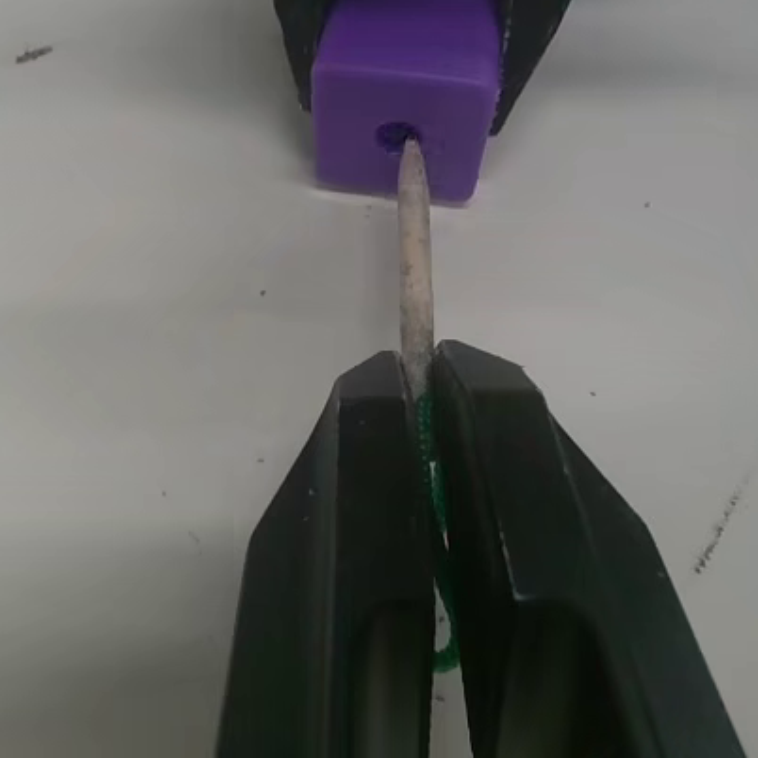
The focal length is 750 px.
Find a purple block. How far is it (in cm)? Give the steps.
Location: (406, 61)
Edge pixels: (314, 68), (498, 89)
Size in the image = sqrt((498 - 314)^2 + (89 - 68)^2) = 185 px
Actual size: about 2.8 cm
Depth = focal length * actual size / size in the image = 750 * 2.8 / 185 = 11.4 cm
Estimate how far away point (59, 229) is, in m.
0.13
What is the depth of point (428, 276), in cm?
11.0
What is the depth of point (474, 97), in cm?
11.2
